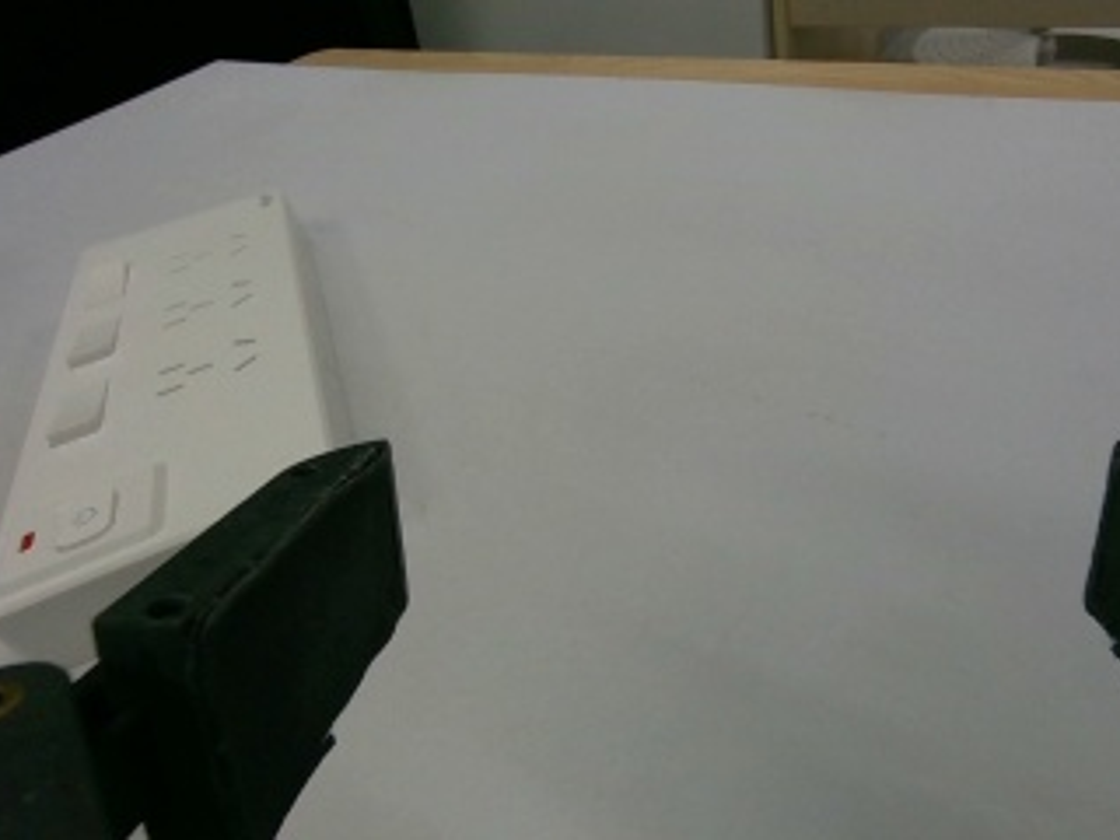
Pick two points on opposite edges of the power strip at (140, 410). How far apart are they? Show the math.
Physical size ≈ 12.3 cm
Opposite edges: (1, 529), (306, 270)
Size in pixels = √((306 − 1)² + (529 − 270)²) = 400 px
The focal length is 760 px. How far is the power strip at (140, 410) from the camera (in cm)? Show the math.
Depth = focal length × physical size / size in pixels = 760 × 12.3 / 400 = 23.4 cm
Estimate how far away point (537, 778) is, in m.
0.152
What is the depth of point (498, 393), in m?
0.246
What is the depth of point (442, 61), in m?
0.609
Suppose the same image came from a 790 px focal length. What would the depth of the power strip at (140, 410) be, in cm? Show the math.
Depth = focal length × physical size / size in pixels = 790 × 12.3 / 400 = 24.3 cm
